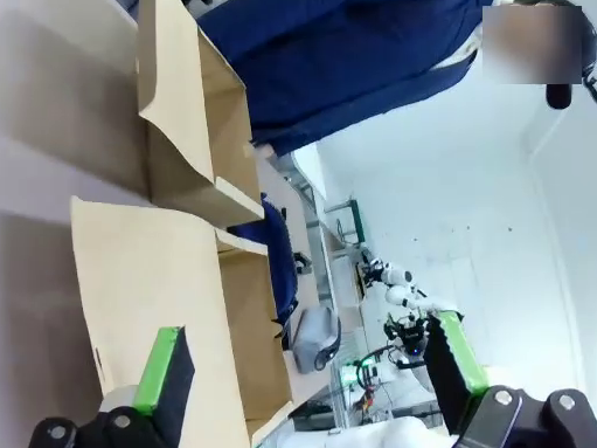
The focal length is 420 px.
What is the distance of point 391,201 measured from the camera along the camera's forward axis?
4.051 m

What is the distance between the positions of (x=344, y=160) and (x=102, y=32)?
3.633 m

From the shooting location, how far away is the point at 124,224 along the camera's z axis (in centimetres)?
31.0

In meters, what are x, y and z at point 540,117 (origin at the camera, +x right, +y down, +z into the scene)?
(2.350, -1.022, 3.566)

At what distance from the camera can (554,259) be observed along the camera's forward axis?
348.1 centimetres

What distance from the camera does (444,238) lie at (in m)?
3.829

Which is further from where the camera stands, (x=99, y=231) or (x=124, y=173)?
(x=124, y=173)

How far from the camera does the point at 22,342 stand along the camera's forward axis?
0.871 ft

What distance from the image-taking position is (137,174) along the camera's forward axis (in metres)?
0.475

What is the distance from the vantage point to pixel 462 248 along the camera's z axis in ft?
12.328

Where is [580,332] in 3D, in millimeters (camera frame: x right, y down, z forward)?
(2552, 984, 3162)

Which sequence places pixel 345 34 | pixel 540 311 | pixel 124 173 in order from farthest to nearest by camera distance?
1. pixel 540 311
2. pixel 345 34
3. pixel 124 173

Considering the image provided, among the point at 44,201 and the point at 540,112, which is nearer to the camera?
the point at 44,201

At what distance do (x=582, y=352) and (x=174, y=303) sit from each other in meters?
4.001

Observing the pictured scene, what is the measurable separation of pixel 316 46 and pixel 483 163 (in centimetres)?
362.0

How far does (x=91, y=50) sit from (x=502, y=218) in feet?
13.041

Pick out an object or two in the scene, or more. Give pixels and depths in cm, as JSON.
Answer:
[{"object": "boxes", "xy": [195, 132], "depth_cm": 43.5}]

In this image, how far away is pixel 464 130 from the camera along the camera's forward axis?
3.685 metres
